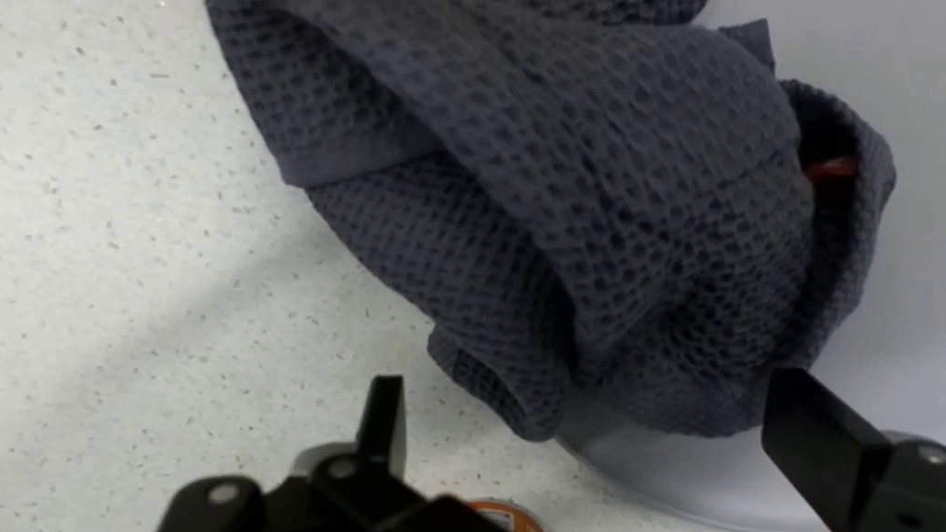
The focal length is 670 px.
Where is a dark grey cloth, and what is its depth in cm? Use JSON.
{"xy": [601, 202], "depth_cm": 13.6}
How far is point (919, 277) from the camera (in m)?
0.234
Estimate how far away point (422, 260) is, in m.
0.162
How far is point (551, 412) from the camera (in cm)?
19.2
